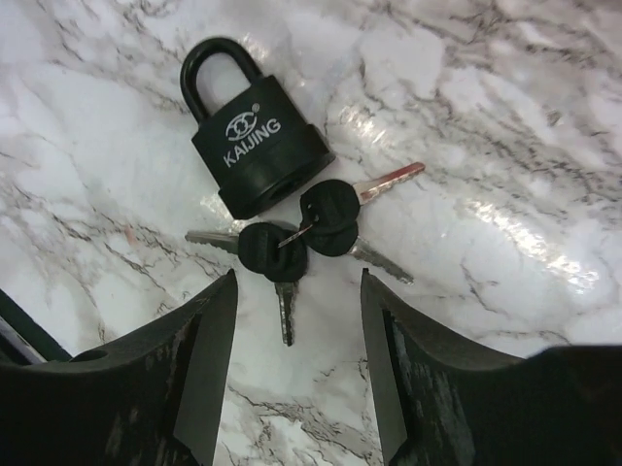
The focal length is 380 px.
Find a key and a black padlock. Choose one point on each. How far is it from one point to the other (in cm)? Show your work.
Key: at (342, 243), depth ≈ 19.0 cm
Black padlock: at (259, 149), depth ≈ 17.4 cm
Difference across the image ≈ 5.8 cm
Depth difference = 19.0 - 17.4 = 1.6 cm
Total distance = sqrt(difference across the image^2 + depth difference^2) = sqrt(5.8^2 + 1.6^2) = 6.0 cm
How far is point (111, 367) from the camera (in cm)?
6.4
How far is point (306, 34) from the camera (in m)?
0.192
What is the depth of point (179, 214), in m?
0.216
